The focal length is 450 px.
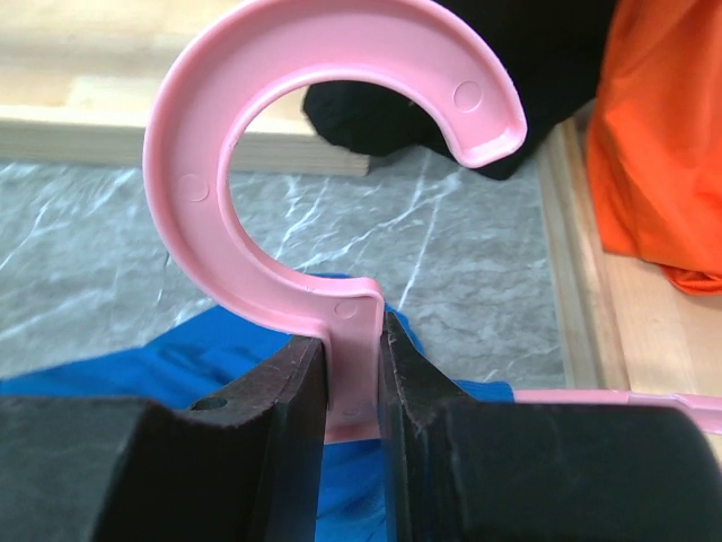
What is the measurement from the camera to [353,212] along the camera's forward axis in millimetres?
376

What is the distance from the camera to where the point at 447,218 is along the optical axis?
1.248ft

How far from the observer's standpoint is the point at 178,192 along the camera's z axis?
88 mm

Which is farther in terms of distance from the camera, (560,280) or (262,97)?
(560,280)

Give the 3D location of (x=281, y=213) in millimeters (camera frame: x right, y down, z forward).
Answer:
(-74, -46, 371)

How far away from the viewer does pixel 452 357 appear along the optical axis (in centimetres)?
33.2

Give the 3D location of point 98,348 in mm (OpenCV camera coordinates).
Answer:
(-195, 58, 317)

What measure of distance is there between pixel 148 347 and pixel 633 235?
0.37 m

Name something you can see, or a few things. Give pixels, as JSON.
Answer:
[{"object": "hanger", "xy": [186, 186]}]

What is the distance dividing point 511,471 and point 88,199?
1.377ft

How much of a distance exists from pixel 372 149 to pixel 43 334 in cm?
28.1

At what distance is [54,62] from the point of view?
41.6 centimetres

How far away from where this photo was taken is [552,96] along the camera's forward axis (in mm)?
354

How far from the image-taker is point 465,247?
1.213 feet

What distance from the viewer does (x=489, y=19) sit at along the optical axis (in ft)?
0.94

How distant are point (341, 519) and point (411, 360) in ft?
0.68

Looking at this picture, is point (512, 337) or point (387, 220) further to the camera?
point (387, 220)
